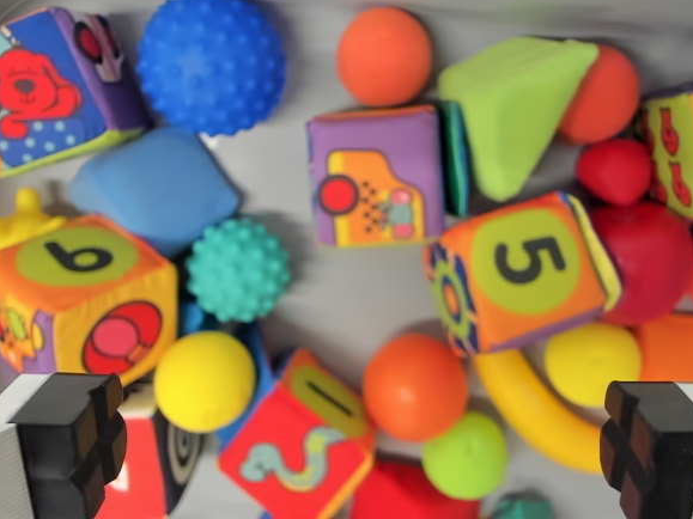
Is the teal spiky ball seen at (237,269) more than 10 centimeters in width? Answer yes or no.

No.

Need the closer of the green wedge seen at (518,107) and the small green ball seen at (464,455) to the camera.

The green wedge.

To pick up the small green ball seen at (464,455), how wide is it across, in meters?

Around 0.059 meters.

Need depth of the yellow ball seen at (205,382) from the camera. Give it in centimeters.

Around 36.9 centimeters.

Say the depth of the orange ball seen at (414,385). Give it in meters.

Around 0.392 meters.

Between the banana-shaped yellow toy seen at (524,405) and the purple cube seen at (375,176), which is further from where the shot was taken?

The banana-shaped yellow toy.

